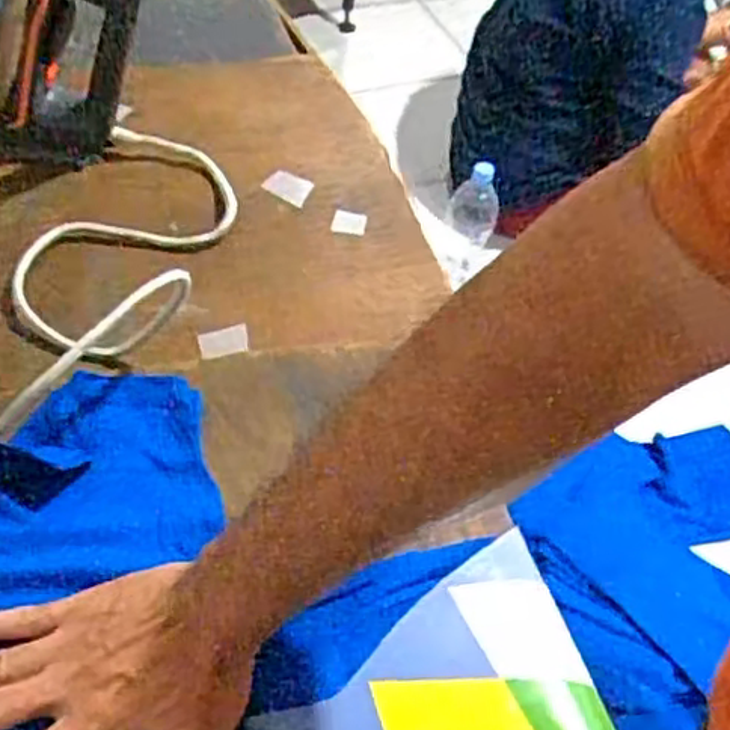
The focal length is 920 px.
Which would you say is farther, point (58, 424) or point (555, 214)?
point (58, 424)

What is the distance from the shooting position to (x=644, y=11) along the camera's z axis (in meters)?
1.956

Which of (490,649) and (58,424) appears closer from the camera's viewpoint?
(490,649)

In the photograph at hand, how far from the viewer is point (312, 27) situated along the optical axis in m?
2.474

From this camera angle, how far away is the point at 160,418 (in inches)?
22.48

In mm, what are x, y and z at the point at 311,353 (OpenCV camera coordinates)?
(-39, -6, 630)

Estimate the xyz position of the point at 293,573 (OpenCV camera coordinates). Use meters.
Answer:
(-0.035, 0.098, 0.424)

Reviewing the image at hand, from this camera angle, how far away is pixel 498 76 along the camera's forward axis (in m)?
1.959

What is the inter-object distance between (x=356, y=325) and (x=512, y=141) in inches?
54.26

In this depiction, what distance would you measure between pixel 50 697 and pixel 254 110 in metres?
0.539

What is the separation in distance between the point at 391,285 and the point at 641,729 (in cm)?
80.9

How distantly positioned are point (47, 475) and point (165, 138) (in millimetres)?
343

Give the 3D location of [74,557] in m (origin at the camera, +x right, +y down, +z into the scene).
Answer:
(-0.165, 0.109, 0.500)

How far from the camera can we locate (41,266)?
0.638m

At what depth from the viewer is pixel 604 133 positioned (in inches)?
77.35

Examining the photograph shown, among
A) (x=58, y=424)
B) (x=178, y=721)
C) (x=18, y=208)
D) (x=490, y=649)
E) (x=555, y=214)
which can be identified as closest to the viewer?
(x=555, y=214)

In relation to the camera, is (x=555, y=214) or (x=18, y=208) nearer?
(x=555, y=214)

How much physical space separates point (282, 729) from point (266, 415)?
0.212 m

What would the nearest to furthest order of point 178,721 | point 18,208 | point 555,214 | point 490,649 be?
point 555,214 → point 178,721 → point 490,649 → point 18,208

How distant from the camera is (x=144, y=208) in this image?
2.303ft

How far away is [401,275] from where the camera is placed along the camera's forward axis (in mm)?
688

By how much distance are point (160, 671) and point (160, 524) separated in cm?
11.0

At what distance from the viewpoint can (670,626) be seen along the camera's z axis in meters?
1.503
